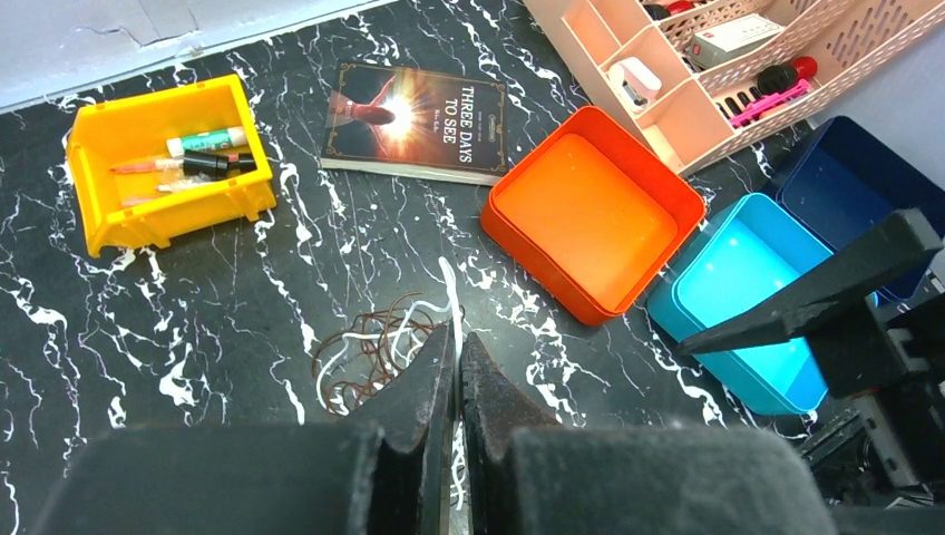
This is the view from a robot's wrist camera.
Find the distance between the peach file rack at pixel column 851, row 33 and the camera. 60.3 cm
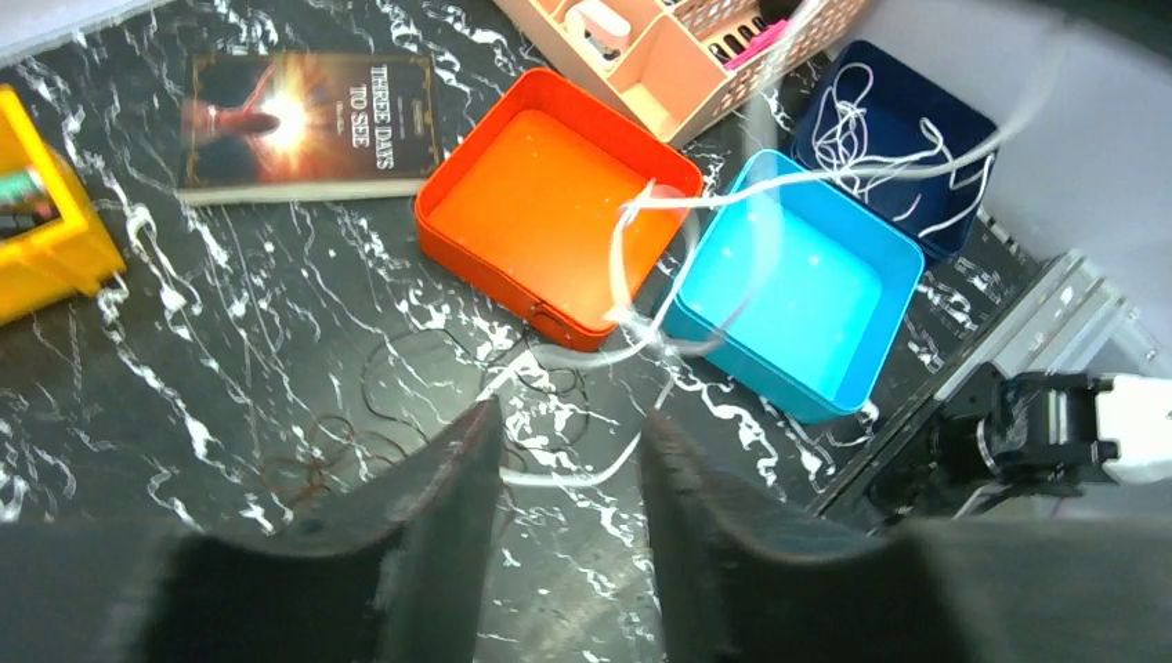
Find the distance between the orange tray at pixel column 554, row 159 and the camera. 55.2 cm
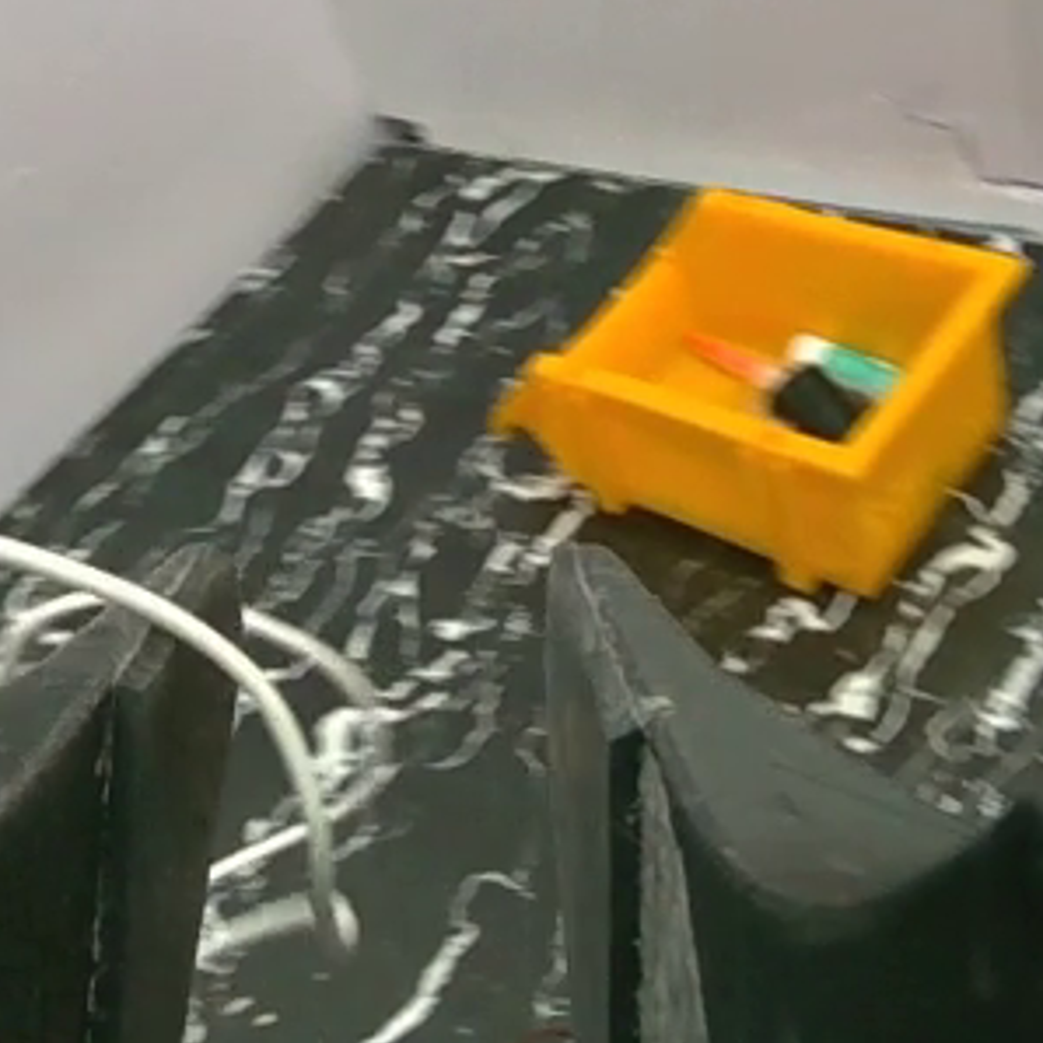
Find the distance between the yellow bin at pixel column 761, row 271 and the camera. 62.9 cm
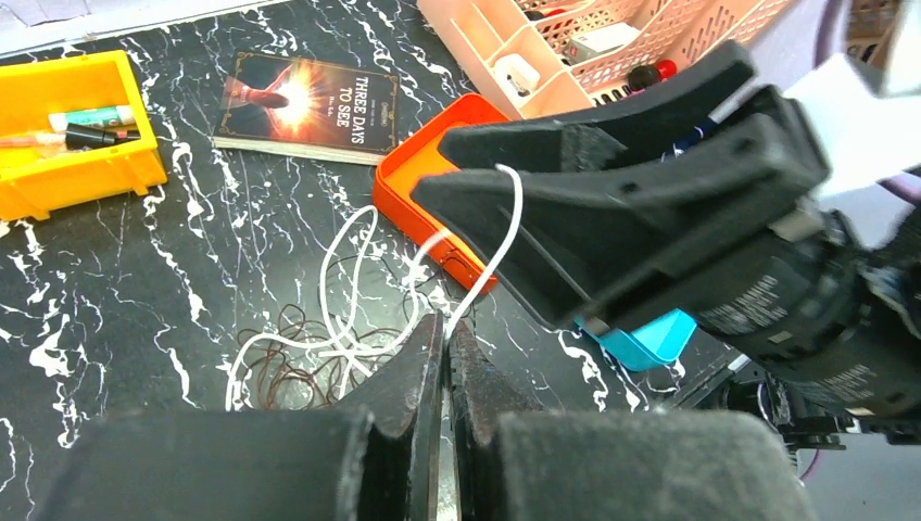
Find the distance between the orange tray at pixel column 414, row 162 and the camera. 58.3 cm
